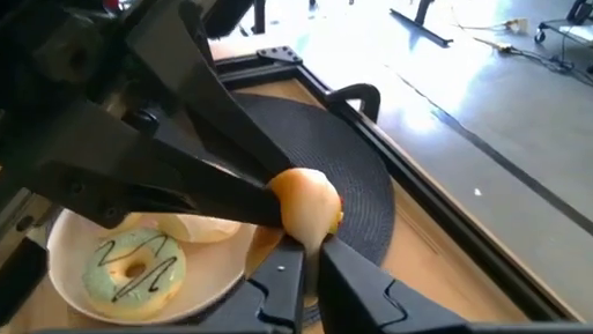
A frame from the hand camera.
Identify the one closer to the camera: point [332, 325] or point [484, 316]. point [332, 325]
Tell me how far into the scene point [554, 34] sits, measured from the camera. Give it in centimeters. Number only. 322.0
Compared with point [91, 303], is point [330, 105] closer to the camera? no
What's the distance from my viewpoint to point [167, 314], in centimeters? Number only. 28.8
Where along the depth axis is point [520, 172], counting from the camera, in centimeters? Number only. 188.7
what's the real distance point [167, 314] to point [554, 34]
Give it in centimeters. Number only. 387.9
